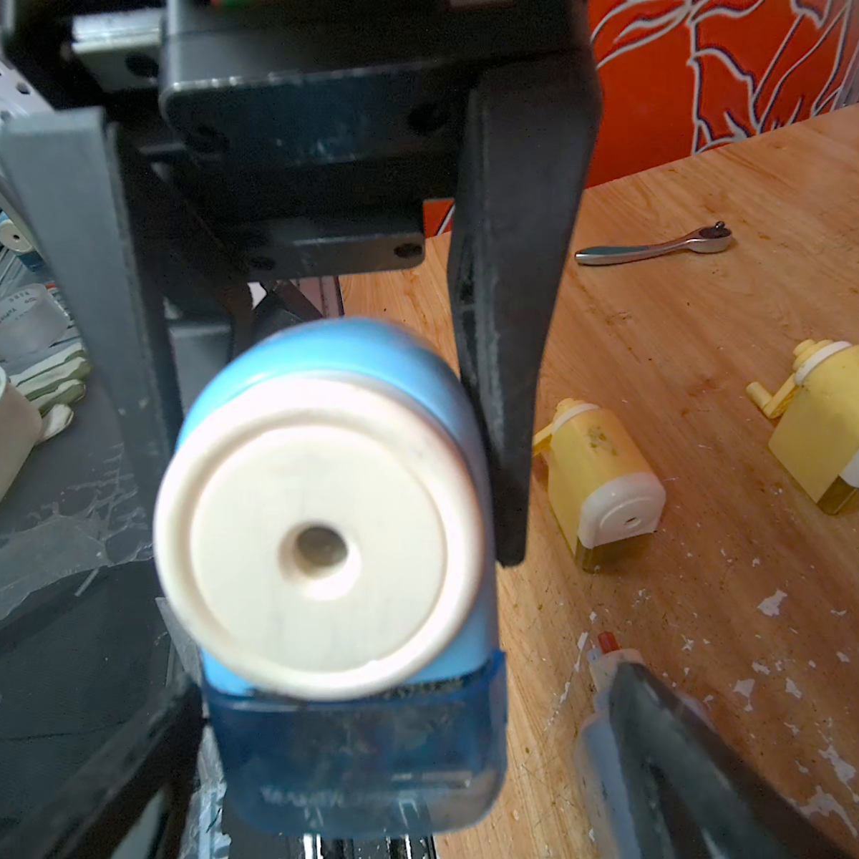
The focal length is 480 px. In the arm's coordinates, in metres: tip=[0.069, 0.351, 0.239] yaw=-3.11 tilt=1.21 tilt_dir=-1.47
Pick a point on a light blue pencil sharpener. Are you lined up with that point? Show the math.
Light blue pencil sharpener: pixel (323, 529)
Going straight down, the gripper lands at: (410, 693)
Offset right in the image ≈ -0.005 m
Offset up in the image ≈ 0.010 m
Image right, in the arm's axes = (cos(yaw), sin(yaw)) = (cos(-3.11), sin(-3.11)) = (-1.000, -0.032)
Image up, in the arm's axes = (-sin(yaw), cos(yaw)) = (0.032, -1.000)
Move = offset right × image right + offset up × image up = -0.005 × (-1.000, -0.032) + 0.010 × (0.032, -1.000) = (0.005, -0.010) m
Target = tip + move = (0.069, 0.351) + (0.005, -0.010) = (0.074, 0.341) m
Length of the move = √(0.005² + (-0.010)²) = 0.011 m
Lined up (within 0.02 m)? 0.011 < 0.02, so yes
